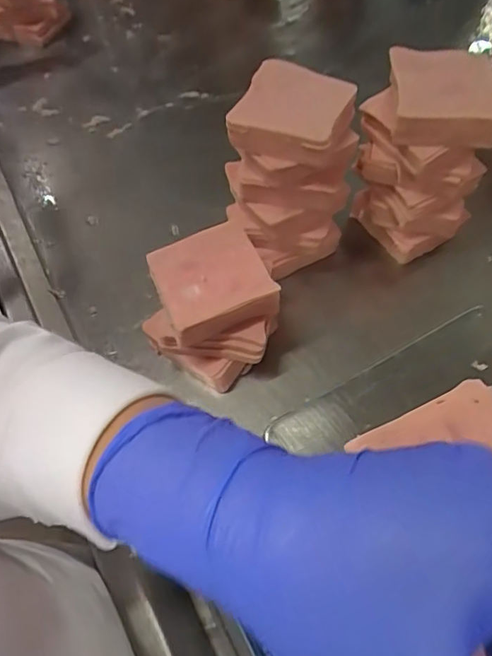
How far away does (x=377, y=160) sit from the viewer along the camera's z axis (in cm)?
49.4

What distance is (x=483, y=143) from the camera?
44.7cm

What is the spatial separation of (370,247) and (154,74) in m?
0.456

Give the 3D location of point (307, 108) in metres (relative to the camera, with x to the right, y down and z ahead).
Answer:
(0.052, -0.185, 0.436)

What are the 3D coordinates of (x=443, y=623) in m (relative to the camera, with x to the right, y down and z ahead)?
(0.046, 0.069, 0.121)

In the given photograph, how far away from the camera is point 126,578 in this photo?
15.32 inches

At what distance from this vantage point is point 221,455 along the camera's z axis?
16.0cm

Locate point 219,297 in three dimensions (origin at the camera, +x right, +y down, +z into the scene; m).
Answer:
(-0.022, -0.025, 0.435)

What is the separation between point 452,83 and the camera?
17.35 inches

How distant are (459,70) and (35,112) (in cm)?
56.6

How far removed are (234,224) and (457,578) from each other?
38.9cm

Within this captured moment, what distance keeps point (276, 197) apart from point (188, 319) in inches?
5.82

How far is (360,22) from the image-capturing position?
818 mm

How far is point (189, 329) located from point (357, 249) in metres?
0.251

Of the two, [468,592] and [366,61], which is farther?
[366,61]

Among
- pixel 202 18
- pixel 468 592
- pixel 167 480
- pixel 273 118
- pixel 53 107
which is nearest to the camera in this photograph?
pixel 468 592

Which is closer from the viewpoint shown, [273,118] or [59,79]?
[273,118]

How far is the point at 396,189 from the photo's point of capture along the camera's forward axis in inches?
20.06

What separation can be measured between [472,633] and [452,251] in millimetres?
497

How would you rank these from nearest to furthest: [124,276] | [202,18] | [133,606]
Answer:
[133,606] → [124,276] → [202,18]

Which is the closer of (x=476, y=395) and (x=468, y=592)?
(x=468, y=592)

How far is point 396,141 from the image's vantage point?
457 mm

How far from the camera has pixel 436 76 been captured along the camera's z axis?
1.461ft
